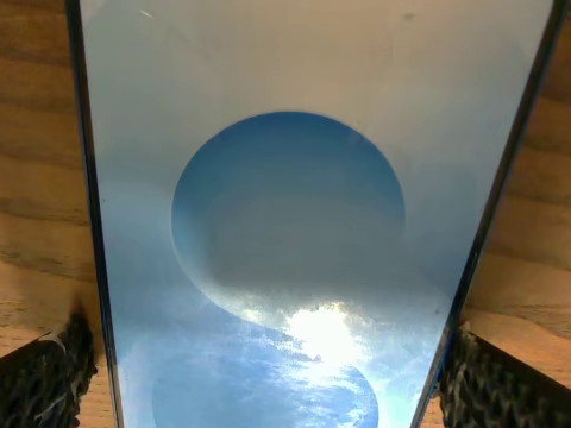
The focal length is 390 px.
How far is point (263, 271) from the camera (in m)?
0.079
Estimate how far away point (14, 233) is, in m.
0.084
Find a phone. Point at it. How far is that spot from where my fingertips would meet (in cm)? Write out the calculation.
Where the fingertips would meet: pixel (263, 351), depth ≈ 9.5 cm
Phone: pixel (302, 124), depth ≈ 6.7 cm
Ahead = object depth − fingertip depth = 6.7 − 9.5 = -2.8 cm
Right of the fingertips ≈ 0.7 cm
Down from the fingertips ≈ -4.9 cm
Total distance = √(ahead² + right² + down²) = √((-2.8)² + 0.7² + (-4.9)²) = 5.7 cm
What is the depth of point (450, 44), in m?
0.062
